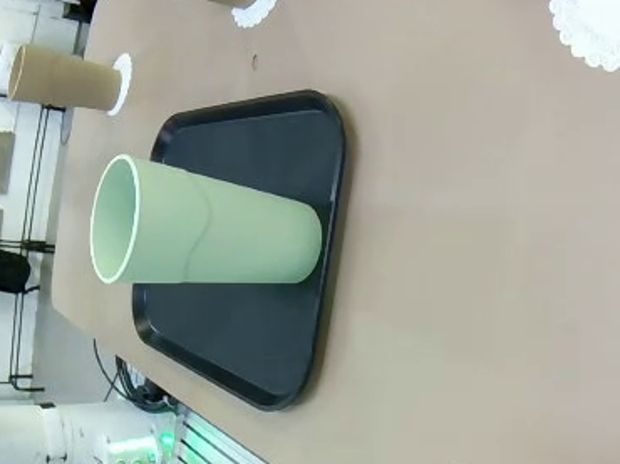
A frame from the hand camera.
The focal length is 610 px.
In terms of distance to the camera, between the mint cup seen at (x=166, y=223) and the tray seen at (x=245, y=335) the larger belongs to the tray.
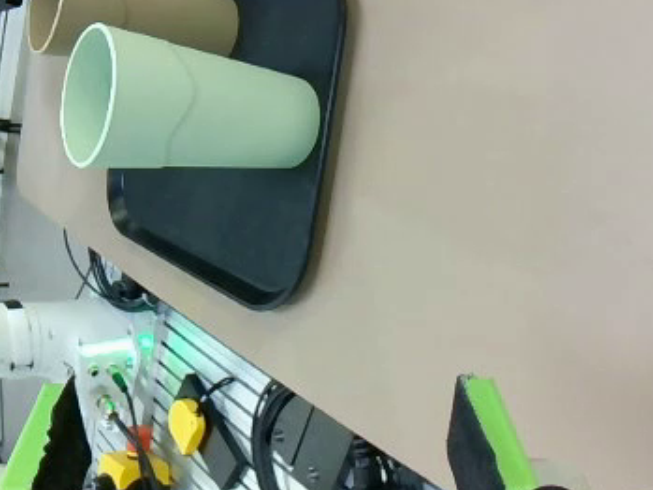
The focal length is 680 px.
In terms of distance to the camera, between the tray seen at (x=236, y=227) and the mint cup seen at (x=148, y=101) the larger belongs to the tray.
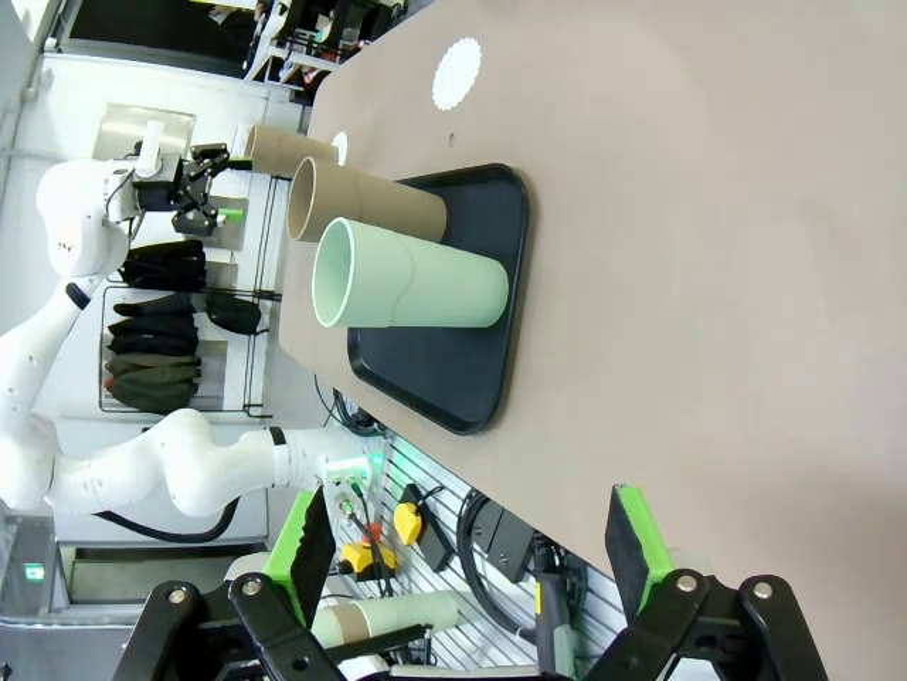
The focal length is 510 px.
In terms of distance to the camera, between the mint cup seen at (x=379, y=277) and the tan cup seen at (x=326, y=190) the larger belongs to the tan cup.
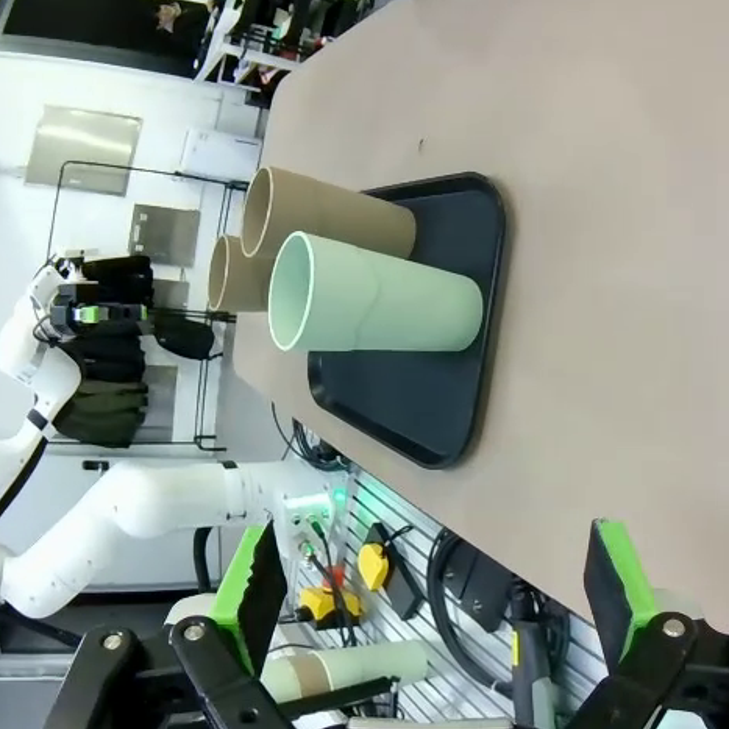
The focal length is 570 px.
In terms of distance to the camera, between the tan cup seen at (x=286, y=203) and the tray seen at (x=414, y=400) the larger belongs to the tray.
